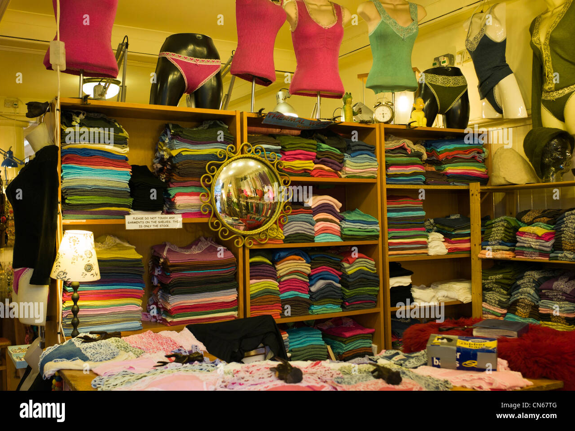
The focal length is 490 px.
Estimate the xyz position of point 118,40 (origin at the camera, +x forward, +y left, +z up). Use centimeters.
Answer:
(527, 180, 187)

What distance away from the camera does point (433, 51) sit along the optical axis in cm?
441

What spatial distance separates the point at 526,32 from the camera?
358cm

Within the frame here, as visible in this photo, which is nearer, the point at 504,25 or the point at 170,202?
the point at 170,202

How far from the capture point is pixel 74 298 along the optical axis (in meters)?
2.26

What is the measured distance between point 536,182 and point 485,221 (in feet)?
1.47

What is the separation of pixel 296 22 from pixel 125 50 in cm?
101

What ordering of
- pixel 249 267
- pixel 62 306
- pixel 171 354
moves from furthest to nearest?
pixel 249 267
pixel 62 306
pixel 171 354

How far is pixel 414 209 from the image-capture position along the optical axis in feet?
11.4

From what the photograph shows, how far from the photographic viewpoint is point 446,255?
11.6ft

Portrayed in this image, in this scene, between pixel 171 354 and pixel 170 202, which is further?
pixel 170 202

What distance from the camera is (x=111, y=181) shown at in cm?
256

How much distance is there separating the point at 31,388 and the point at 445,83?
3.13 meters

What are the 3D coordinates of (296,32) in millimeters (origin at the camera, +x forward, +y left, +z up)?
(2988, -54, 1108)

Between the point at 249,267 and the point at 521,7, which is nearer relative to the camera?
the point at 249,267

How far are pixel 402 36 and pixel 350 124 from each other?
0.66 m

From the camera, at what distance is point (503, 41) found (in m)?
3.38

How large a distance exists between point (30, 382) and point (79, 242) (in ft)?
2.23

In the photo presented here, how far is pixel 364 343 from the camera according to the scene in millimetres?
3236

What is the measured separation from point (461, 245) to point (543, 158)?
0.84 meters

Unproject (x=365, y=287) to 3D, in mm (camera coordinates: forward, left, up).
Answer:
(3220, -508, -469)

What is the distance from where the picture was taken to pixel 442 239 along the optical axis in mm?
3563

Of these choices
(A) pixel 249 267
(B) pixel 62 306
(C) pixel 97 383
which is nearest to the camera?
(C) pixel 97 383
